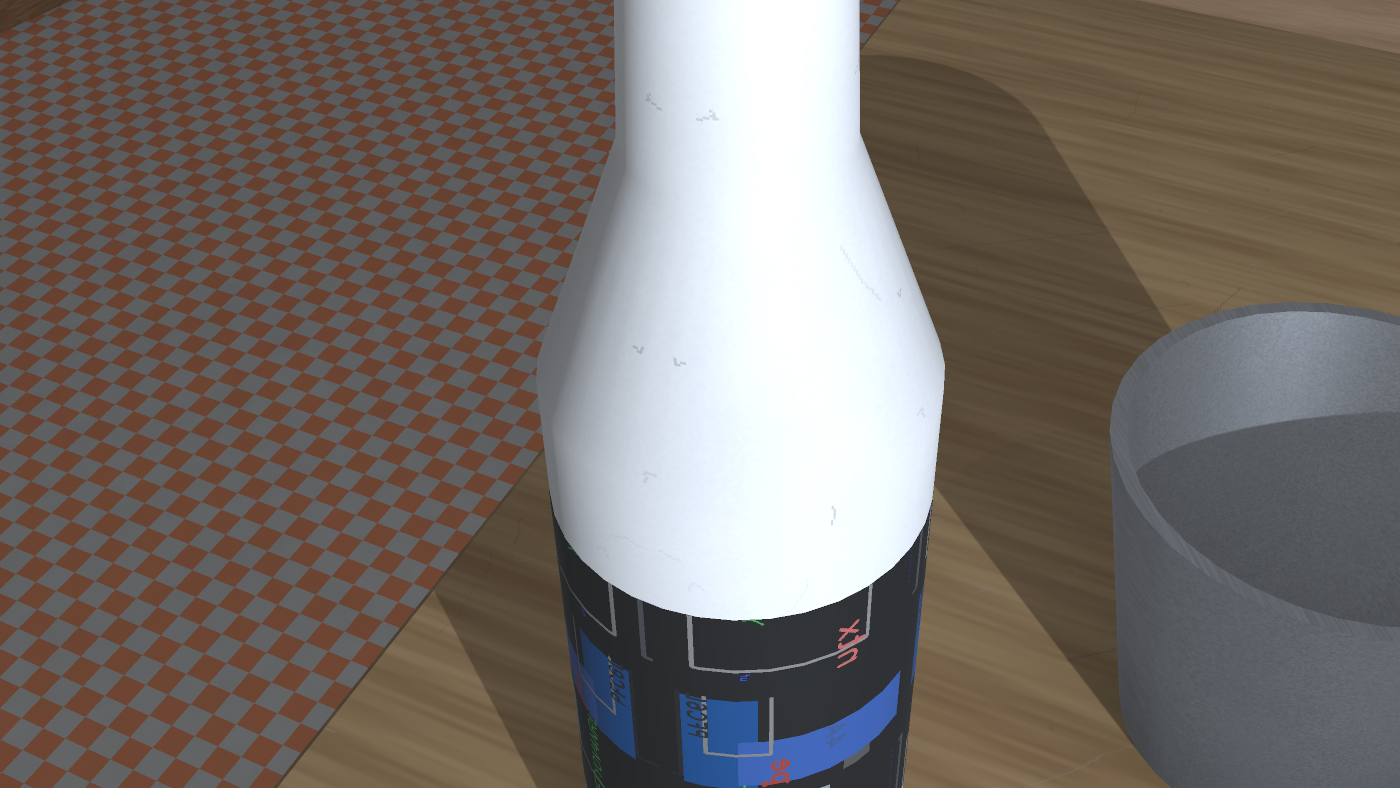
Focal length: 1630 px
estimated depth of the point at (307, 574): 1.61 m
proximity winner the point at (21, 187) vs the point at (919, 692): The point at (919, 692)
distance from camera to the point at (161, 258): 1.99 m
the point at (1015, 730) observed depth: 0.36 m
